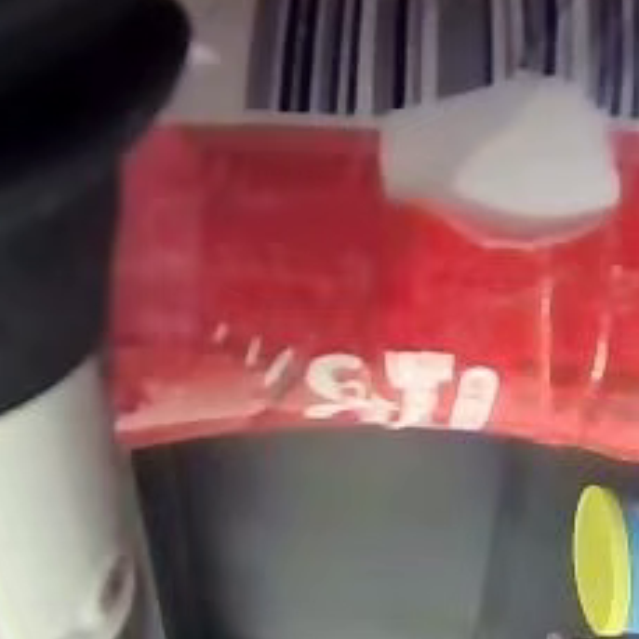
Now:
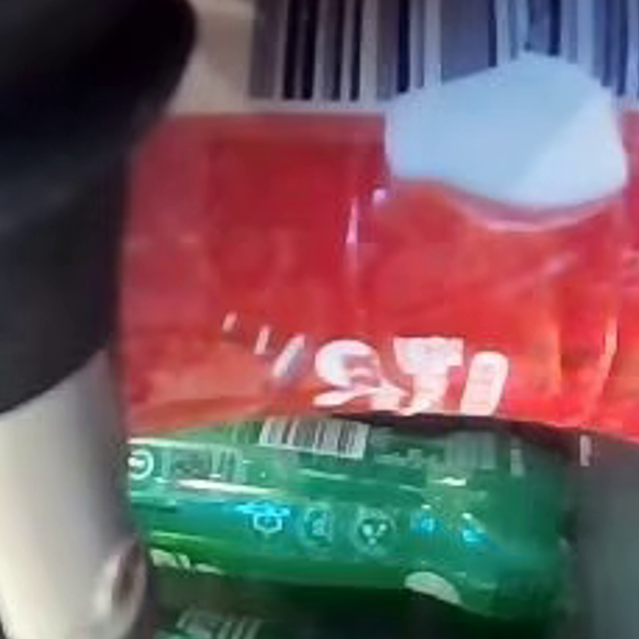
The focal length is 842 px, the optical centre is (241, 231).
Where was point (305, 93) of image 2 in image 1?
moved
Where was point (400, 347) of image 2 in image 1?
moved
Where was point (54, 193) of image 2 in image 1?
on the gripper
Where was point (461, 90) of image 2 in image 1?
moved
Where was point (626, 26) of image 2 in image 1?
moved
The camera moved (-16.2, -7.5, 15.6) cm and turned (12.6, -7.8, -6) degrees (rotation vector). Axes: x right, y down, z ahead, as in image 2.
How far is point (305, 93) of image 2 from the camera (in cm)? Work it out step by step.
Same point in image 1: it moved, so can't triangulate
Estimated depth ≈ 8.3 cm
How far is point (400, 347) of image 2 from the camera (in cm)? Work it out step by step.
Same point in image 1: it moved, so can't triangulate
Estimated depth ≈ 8.2 cm
